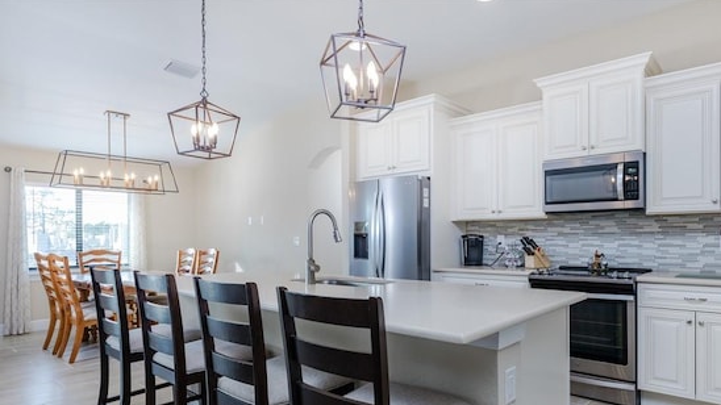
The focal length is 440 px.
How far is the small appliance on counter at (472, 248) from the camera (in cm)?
427.0
